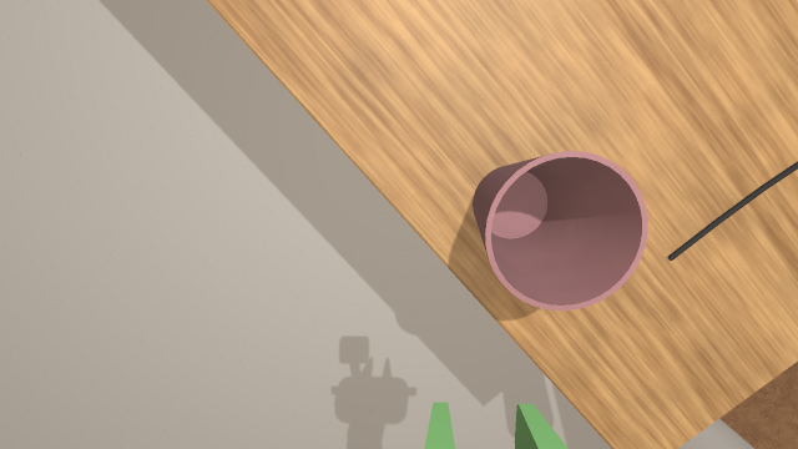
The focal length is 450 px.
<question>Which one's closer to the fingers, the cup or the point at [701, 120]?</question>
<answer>The cup.</answer>
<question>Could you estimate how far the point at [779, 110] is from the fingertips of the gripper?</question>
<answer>About 354 mm.</answer>
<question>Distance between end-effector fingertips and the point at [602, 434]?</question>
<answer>About 306 mm.</answer>
